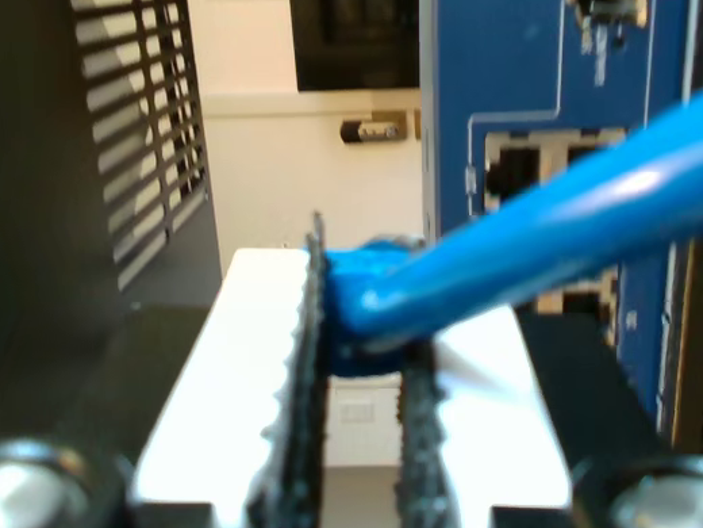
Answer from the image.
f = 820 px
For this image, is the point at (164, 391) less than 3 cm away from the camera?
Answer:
no
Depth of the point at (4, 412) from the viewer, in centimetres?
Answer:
30.0 cm
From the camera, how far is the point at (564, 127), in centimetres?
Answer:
14.6 cm
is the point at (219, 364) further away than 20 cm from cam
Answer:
no
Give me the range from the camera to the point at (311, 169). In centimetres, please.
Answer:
254.1 cm
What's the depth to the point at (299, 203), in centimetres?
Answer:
257.5 cm
